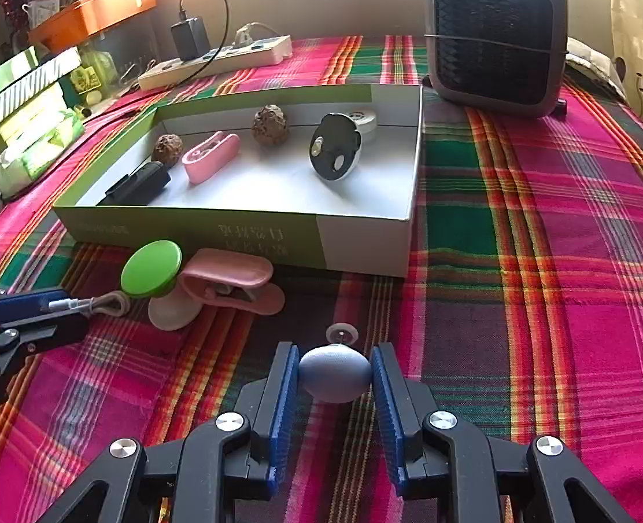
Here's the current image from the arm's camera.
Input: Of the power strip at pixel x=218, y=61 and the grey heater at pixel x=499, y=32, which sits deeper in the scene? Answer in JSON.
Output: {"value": "power strip"}
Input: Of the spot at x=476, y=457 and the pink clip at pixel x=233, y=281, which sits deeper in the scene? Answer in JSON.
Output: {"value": "pink clip at pixel x=233, y=281"}
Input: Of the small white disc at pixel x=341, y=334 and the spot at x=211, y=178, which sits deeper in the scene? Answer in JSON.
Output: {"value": "spot at x=211, y=178"}
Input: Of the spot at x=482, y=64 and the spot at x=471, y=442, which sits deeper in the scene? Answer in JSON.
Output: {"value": "spot at x=482, y=64"}
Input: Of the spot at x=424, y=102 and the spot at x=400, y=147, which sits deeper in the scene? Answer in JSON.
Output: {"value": "spot at x=424, y=102"}
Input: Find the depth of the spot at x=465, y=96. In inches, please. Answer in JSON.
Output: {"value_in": 10.2}
